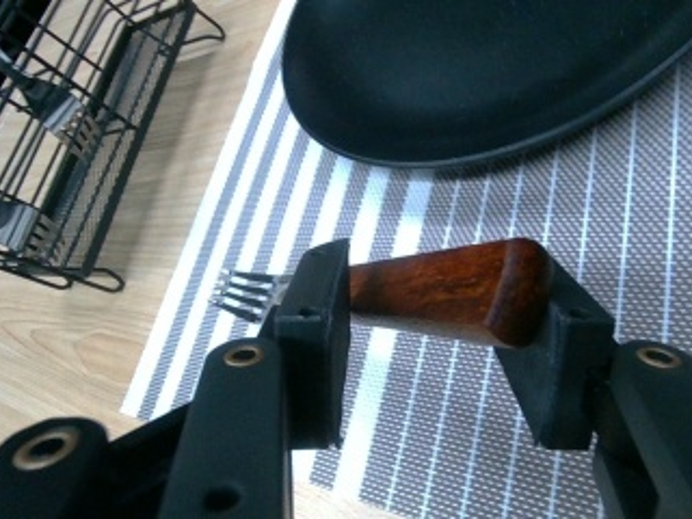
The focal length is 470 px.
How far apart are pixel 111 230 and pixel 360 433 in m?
0.25

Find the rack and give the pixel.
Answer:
(48, 139)

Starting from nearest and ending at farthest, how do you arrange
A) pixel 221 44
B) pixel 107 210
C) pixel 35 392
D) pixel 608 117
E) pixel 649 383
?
pixel 649 383, pixel 608 117, pixel 107 210, pixel 35 392, pixel 221 44

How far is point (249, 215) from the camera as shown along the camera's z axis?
25.8cm

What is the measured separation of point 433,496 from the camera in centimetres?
15.1

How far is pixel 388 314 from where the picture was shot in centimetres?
10.3

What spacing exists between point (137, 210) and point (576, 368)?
31.2 cm

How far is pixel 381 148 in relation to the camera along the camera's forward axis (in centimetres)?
19.2

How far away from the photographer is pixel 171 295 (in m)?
0.27

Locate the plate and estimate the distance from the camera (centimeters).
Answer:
(491, 74), 19.4 centimeters

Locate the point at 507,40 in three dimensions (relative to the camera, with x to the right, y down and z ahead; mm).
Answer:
(70, -95, 198)

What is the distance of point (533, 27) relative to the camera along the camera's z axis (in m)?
0.19

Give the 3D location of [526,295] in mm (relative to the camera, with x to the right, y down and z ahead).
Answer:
(29, 6, 73)

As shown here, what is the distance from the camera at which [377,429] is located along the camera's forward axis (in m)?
0.17

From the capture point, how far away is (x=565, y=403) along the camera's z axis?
0.07m

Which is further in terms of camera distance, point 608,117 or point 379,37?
point 379,37

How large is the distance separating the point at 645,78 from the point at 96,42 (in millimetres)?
541

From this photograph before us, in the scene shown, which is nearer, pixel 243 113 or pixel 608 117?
pixel 608 117
